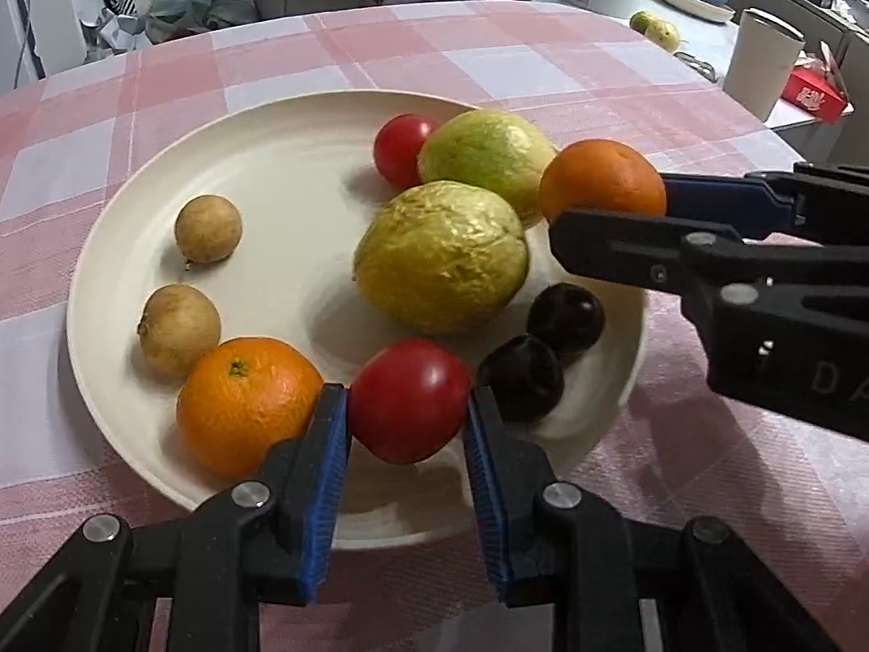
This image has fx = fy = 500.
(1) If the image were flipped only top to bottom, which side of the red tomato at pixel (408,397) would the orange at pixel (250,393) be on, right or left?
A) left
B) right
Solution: A
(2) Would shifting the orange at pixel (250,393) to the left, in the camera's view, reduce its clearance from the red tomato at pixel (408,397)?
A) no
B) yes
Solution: A
